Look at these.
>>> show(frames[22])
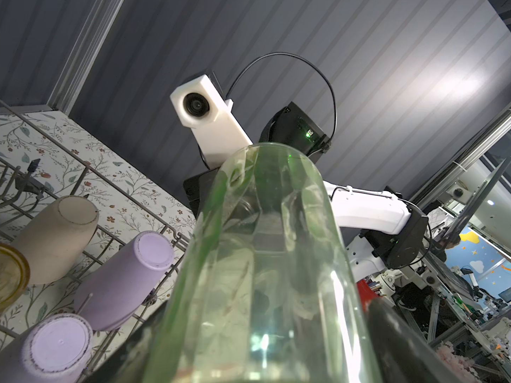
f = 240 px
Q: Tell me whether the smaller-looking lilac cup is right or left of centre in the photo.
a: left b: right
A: a
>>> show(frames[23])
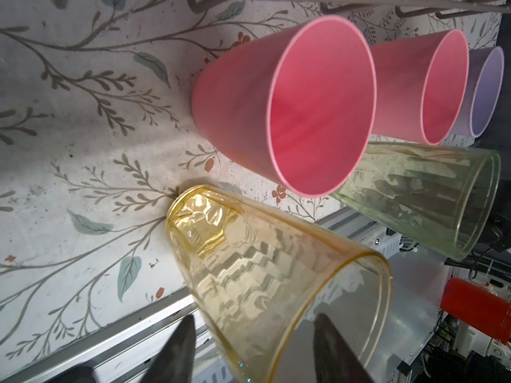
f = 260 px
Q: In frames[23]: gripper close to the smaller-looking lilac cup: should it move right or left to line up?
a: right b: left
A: a
